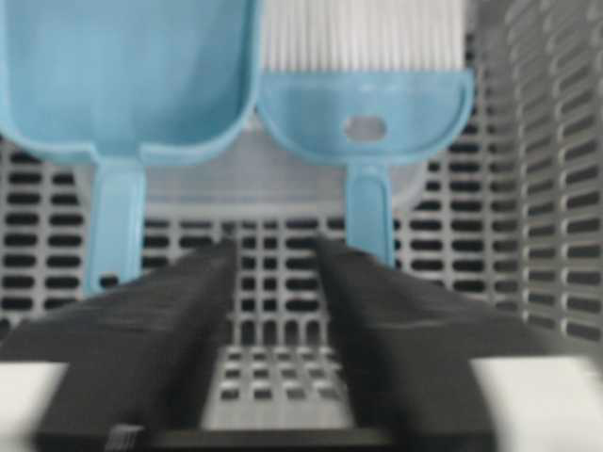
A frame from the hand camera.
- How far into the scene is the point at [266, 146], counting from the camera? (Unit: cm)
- About 35.0 centimetres from the camera.
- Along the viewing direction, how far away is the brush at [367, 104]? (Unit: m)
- The depth is 0.357 metres.
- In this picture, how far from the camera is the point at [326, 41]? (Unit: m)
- It's about 0.372 metres away.
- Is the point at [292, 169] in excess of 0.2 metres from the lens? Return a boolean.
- true
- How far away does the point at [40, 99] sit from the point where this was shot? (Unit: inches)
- Roughly 13.2 inches from the viewpoint.
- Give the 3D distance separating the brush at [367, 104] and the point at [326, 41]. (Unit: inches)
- roughly 2.0 inches
